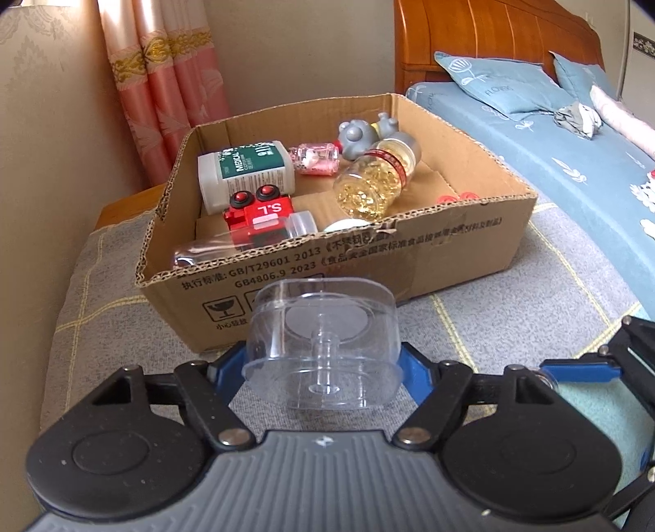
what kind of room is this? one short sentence It looks like a bedroom.
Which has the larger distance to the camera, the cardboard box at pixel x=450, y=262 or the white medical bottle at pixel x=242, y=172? Looks like the white medical bottle.
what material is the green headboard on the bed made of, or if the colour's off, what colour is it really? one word Brown
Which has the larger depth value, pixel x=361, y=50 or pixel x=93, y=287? I think pixel x=361, y=50.
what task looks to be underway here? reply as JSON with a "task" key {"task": "moving a clear plastic container into or out of a box of assorted items"}
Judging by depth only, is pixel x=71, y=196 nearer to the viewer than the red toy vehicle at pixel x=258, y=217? no
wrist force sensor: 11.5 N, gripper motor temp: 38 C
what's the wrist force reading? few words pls 11.5 N
